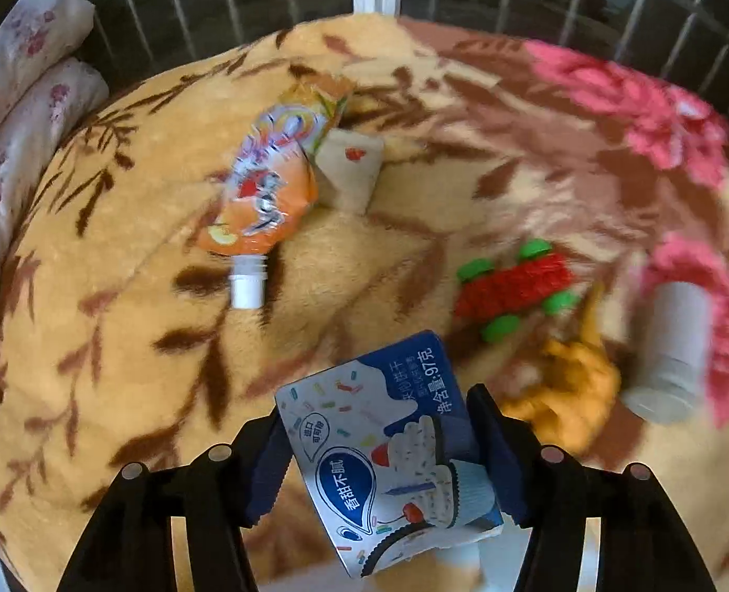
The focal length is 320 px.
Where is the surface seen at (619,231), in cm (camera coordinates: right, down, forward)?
(18.4, -5.1, 17.9)

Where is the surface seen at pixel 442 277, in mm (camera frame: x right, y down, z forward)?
(41, -10, 168)

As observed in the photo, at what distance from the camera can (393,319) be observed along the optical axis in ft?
0.527

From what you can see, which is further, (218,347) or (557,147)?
(557,147)

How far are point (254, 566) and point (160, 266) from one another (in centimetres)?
18.1

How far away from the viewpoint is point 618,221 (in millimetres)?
183

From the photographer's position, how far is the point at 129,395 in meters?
0.147

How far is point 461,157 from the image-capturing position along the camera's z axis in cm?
20.6

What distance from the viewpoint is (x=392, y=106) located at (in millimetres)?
229

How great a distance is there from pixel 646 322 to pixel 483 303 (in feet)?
0.397

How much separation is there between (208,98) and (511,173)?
29.2cm

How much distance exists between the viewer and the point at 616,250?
173 millimetres

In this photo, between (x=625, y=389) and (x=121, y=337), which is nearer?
(x=625, y=389)

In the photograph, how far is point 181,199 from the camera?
20.0cm

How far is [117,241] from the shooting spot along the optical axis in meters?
0.188

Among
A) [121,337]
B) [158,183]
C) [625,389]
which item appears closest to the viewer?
[625,389]

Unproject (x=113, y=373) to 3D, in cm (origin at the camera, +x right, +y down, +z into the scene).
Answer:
(-15.7, 4.4, 15.1)

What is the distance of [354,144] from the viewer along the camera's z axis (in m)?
0.169

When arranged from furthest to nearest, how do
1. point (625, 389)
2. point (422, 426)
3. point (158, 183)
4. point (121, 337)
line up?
1. point (158, 183)
2. point (121, 337)
3. point (625, 389)
4. point (422, 426)

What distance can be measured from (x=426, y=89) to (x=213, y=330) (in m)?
0.252

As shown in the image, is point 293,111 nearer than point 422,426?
No

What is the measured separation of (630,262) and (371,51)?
0.311 metres
